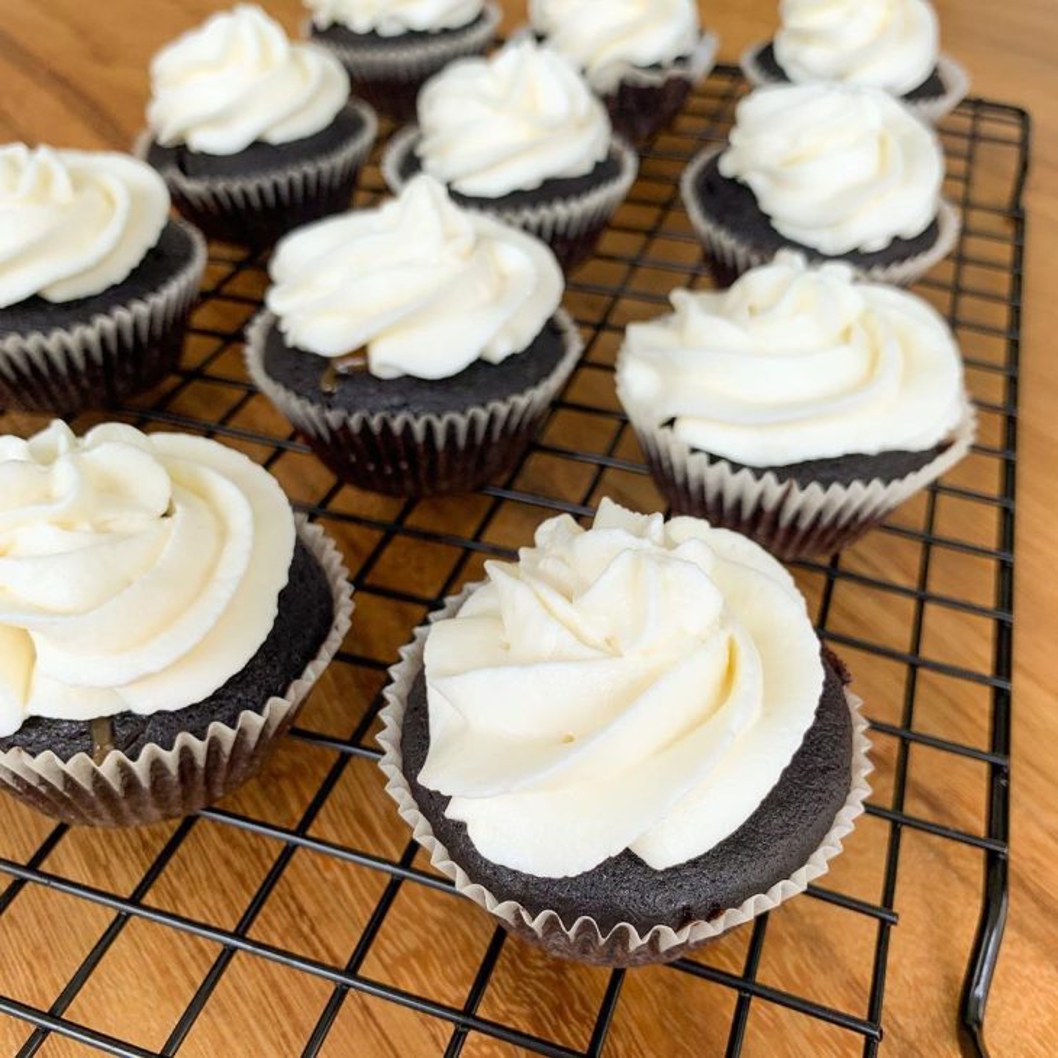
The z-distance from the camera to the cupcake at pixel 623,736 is 22.0 cm.
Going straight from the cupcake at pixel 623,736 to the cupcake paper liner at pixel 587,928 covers 2.8 cm.
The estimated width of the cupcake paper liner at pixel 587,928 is 6.3 cm.
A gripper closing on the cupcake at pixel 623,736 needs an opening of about 6.8 cm.
